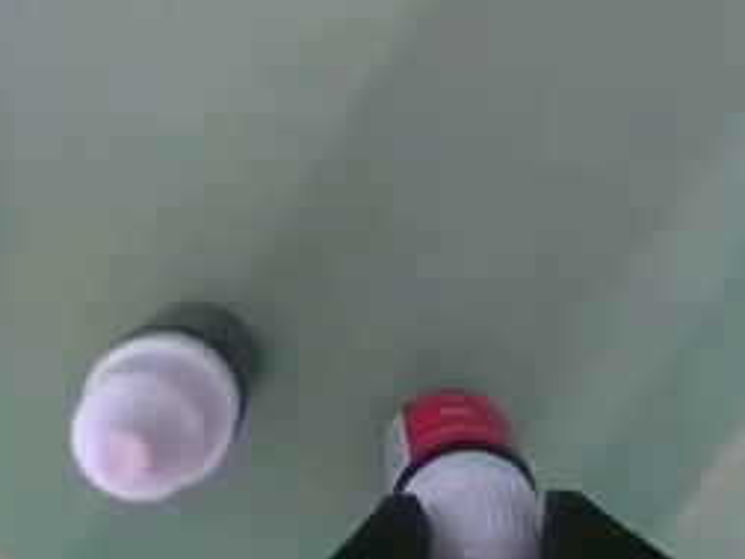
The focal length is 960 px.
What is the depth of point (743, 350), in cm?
14.9
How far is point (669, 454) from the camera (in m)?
0.152
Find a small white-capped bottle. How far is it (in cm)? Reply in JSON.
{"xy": [158, 412], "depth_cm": 10.8}
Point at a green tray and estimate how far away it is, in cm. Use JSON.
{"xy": [690, 96], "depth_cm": 14.1}
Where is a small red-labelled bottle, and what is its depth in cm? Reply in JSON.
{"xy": [453, 456], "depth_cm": 11.4}
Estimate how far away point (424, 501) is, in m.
0.110
